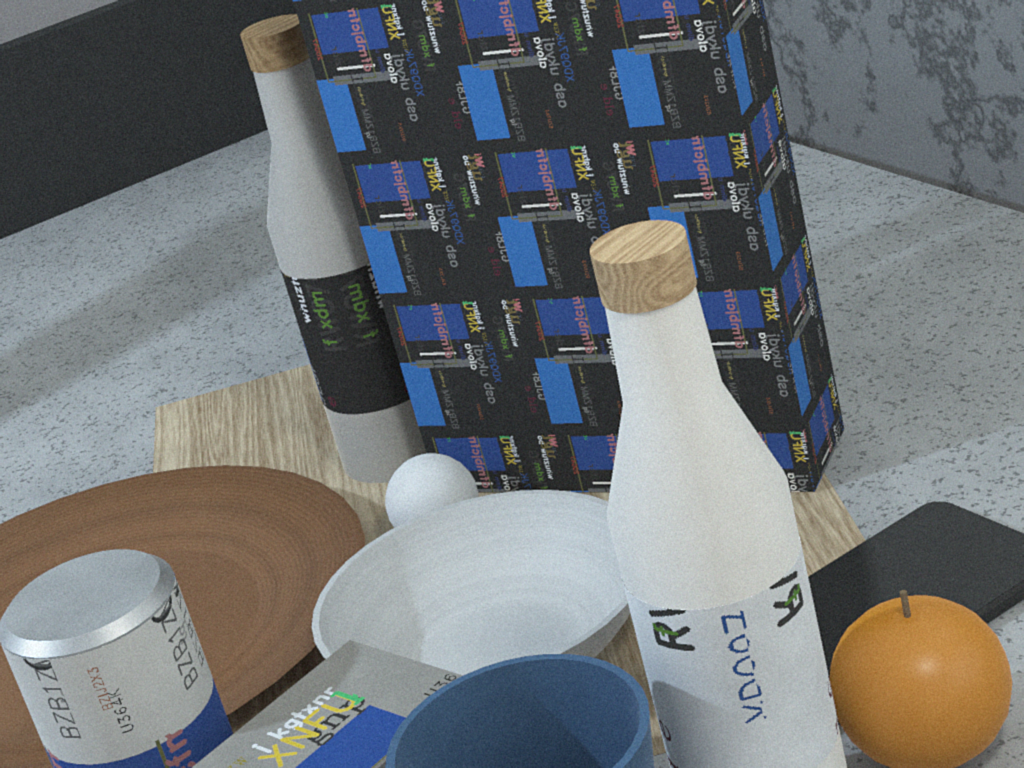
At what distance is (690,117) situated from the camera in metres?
0.850

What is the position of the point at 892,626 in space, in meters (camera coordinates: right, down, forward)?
(0.133, 0.085, 0.717)

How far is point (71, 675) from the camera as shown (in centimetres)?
71.9

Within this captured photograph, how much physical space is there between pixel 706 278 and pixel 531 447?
13.4 centimetres

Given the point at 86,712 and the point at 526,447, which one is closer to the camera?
the point at 86,712

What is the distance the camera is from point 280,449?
1.088 meters

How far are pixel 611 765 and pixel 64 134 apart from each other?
949 millimetres

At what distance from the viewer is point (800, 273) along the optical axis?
90.9cm

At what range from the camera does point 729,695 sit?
0.667m

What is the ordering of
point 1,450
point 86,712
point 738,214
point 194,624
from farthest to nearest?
1. point 1,450
2. point 194,624
3. point 738,214
4. point 86,712

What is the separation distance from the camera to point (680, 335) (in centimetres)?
62.8

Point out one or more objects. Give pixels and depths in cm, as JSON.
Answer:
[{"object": "bottle", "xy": [705, 531], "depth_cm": 64.1}]

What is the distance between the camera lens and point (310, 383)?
1153 mm

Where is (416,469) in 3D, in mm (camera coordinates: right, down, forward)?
(-44, 39, 939)

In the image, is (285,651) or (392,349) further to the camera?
(392,349)

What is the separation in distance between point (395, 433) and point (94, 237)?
1.711ft

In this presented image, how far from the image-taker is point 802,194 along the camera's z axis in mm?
1225

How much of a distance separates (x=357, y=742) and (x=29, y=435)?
53.0 centimetres
